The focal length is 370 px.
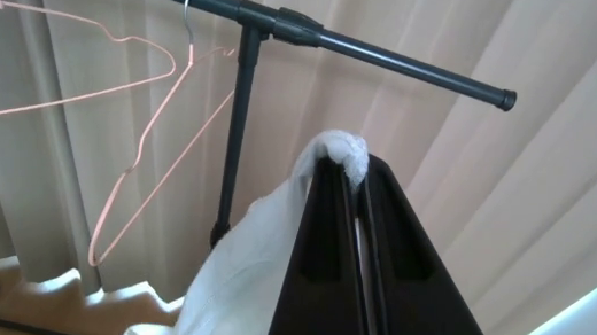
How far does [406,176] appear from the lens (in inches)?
33.68

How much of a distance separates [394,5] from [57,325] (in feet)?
4.520

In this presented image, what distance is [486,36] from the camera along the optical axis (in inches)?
23.75

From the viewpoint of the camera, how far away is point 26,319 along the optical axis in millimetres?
1234

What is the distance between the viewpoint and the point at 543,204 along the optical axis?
847 mm

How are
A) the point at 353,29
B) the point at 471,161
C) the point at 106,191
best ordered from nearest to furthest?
the point at 353,29 → the point at 471,161 → the point at 106,191

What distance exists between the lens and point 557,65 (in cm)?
61.5

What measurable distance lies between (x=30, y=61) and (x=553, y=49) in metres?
0.967

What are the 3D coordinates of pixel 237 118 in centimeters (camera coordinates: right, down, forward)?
(-7.8, -6.3, 49.3)

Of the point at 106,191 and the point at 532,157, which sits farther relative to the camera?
the point at 106,191

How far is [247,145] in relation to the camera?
2.796ft

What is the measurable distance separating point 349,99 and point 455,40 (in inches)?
8.76

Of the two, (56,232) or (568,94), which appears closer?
(568,94)

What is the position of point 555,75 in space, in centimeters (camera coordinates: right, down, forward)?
(45.4, -16.4, 62.7)

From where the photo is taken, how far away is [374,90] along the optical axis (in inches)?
28.64

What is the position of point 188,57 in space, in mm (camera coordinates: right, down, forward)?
(-206, -208, 727)

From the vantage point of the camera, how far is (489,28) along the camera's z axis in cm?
59.4

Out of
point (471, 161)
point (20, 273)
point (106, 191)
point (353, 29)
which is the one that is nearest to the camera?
point (353, 29)

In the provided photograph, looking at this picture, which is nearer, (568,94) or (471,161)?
(568,94)

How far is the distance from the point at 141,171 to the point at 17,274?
79.6 centimetres

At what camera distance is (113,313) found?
130.2 centimetres

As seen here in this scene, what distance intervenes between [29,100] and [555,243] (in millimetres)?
1304

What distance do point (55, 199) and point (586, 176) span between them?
4.341ft
